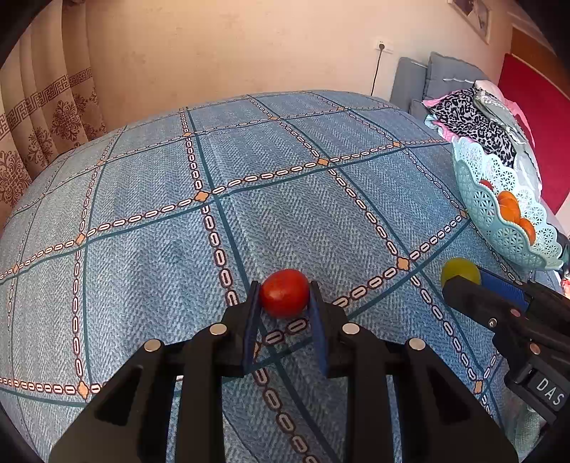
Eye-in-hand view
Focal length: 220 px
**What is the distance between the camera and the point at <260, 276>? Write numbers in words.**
one hundred forty-one millimetres

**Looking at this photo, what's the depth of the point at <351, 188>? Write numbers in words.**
two hundred millimetres

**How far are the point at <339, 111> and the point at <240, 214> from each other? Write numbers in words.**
two hundred seventy-five millimetres

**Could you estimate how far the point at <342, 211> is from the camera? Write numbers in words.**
one hundred eighty millimetres

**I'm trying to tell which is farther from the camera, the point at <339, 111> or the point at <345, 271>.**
the point at <339, 111>

